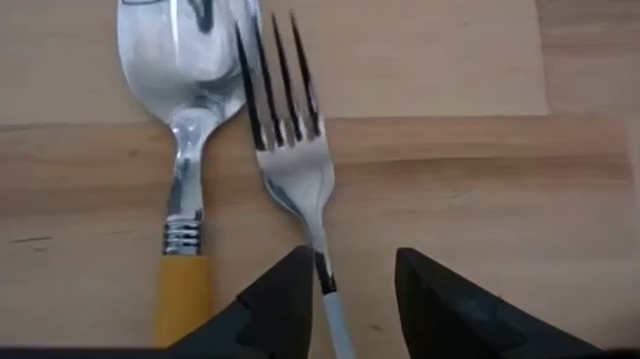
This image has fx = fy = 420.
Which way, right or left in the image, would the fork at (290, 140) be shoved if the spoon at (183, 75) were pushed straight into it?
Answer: Right
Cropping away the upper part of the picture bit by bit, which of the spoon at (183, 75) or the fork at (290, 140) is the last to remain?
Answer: The fork
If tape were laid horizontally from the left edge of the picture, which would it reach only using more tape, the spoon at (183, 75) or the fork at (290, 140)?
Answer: The fork
